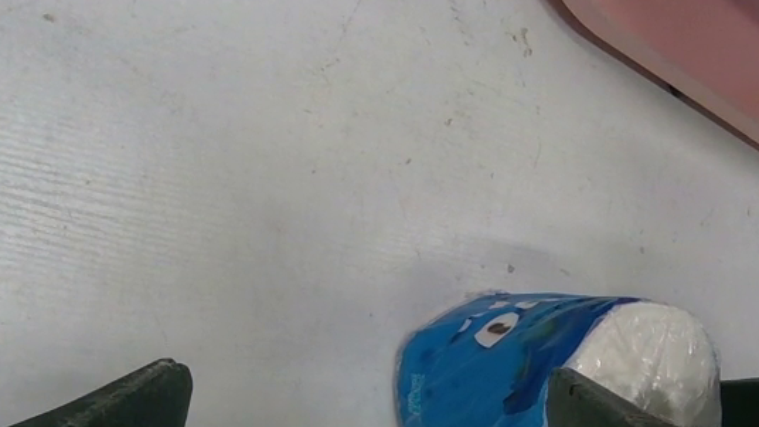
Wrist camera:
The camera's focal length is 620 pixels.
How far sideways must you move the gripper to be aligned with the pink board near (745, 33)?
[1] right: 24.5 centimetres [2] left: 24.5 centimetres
1

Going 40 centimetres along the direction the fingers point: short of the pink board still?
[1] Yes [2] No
2

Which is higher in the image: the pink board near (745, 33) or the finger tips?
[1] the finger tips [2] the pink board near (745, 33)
2

